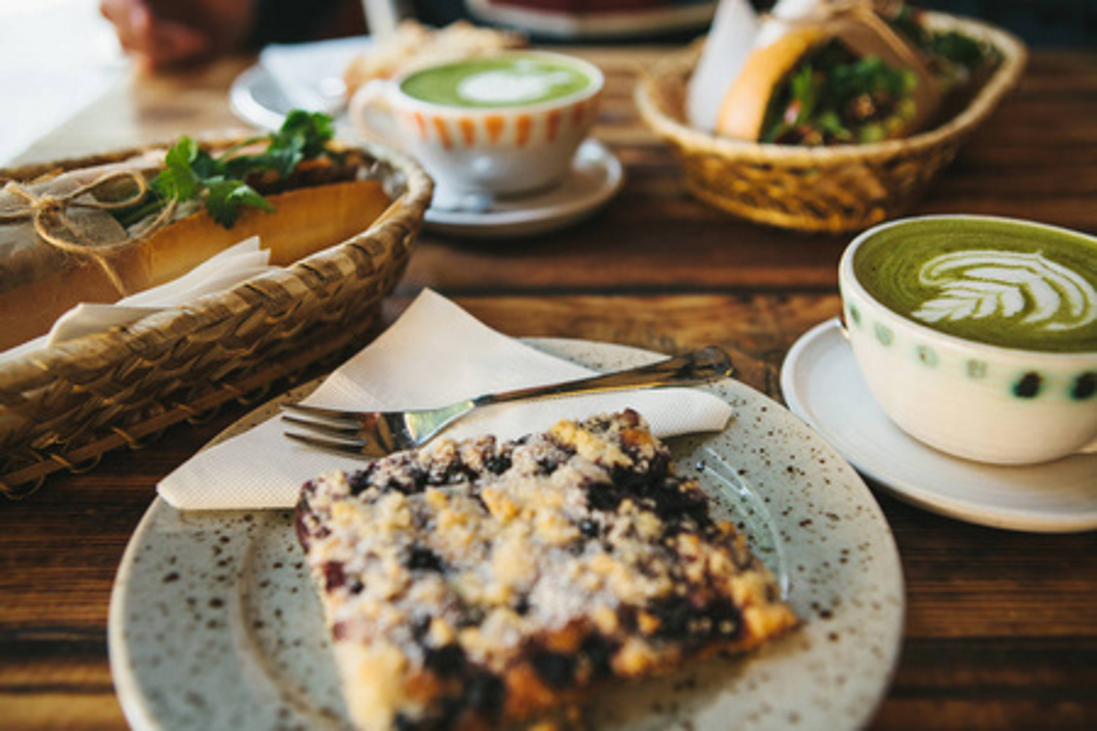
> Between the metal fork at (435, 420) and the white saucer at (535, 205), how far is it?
distance from the white saucer at (535, 205) to the metal fork at (435, 420) is roughly 21.4 cm
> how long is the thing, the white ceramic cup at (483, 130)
From one end to the other, the white ceramic cup at (483, 130) is roughly 12.2 cm.
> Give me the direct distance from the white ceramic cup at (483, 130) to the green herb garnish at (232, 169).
The vector from the white ceramic cup at (483, 130) to the green herb garnish at (232, 169) has a length of 13.5 cm.
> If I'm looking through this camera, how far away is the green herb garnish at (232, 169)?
The depth of the green herb garnish at (232, 169) is 50.8 cm.
